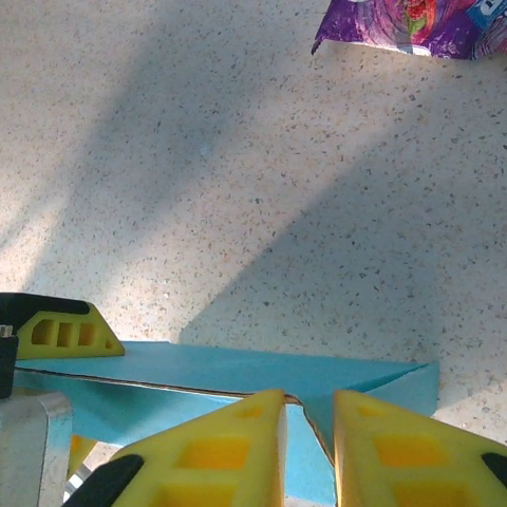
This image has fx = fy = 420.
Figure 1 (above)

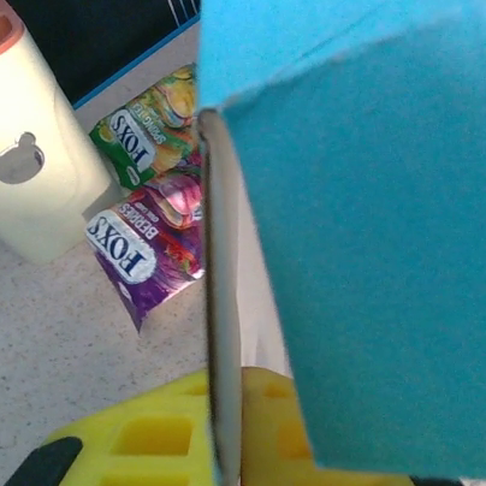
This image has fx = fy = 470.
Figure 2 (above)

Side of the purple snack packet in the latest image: left.
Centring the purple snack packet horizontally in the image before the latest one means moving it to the left.
